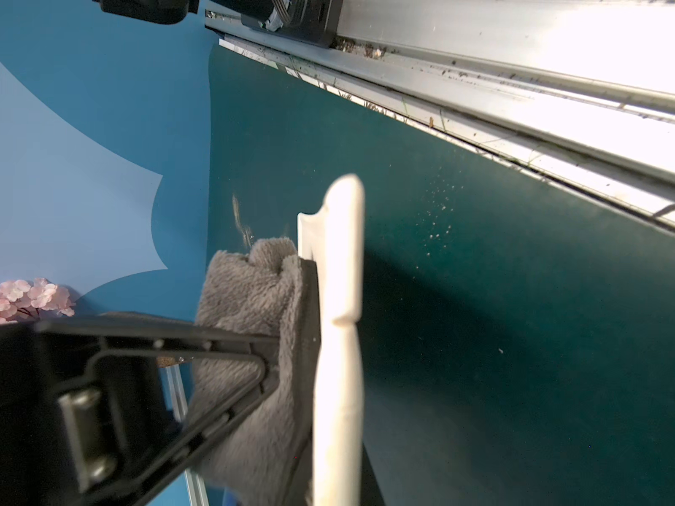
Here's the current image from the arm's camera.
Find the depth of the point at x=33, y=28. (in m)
The depth is 0.387 m.

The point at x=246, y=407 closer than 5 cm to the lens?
no

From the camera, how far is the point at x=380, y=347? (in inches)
I'd estimate 7.9 in.

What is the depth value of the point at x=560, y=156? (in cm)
About 11.6 cm from the camera.

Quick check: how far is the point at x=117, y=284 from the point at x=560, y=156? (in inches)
It's about 28.9 in.

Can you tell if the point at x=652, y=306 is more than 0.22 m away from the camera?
no

